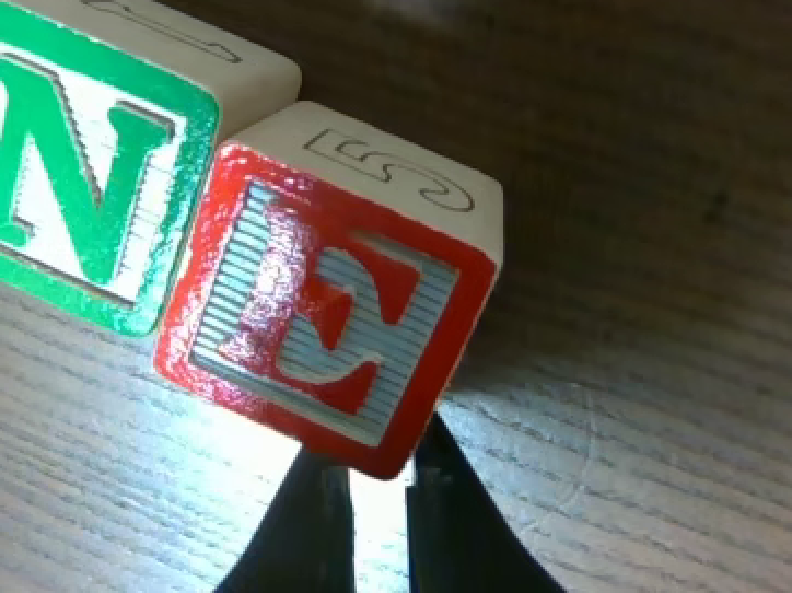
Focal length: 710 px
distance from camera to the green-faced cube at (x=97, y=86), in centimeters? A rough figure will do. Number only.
7
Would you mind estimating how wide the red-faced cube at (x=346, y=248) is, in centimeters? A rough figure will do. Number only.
3
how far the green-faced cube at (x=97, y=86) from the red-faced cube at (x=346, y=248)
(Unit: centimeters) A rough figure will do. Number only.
3
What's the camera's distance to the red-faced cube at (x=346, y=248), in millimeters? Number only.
70
